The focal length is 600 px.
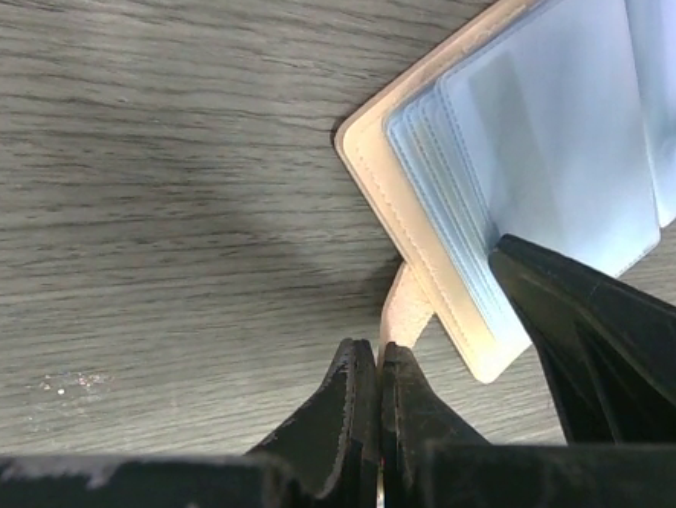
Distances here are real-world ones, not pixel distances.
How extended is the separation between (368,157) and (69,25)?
0.211ft

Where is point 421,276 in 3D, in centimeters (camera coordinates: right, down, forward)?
(2.3, 0.6, 16.1)

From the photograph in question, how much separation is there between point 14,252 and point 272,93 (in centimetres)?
5.9

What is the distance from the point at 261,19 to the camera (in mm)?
122

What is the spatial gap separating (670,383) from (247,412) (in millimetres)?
104

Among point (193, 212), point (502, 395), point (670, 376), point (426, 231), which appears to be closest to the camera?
point (670, 376)

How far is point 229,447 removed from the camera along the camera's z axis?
0.161m

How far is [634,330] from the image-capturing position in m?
0.109

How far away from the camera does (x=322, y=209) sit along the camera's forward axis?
145mm

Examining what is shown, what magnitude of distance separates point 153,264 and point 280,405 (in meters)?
0.055

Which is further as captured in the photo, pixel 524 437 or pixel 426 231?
pixel 524 437

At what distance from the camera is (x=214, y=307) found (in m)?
0.143

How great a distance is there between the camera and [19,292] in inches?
4.82

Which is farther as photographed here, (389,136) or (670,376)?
(389,136)

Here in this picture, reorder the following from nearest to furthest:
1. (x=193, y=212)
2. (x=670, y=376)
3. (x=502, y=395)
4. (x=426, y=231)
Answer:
(x=670, y=376) < (x=193, y=212) < (x=426, y=231) < (x=502, y=395)

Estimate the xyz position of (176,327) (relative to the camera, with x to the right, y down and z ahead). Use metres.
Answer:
(-0.037, 0.017, 0.140)

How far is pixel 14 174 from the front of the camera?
4.50 inches

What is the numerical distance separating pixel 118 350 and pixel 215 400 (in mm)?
29

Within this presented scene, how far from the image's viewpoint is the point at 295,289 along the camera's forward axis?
0.151 m

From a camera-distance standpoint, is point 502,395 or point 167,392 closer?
point 167,392

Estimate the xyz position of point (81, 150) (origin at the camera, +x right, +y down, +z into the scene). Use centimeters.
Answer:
(-4.8, -1.9, 11.7)

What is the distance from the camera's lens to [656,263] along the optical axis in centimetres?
21.8

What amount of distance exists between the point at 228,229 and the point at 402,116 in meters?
0.047
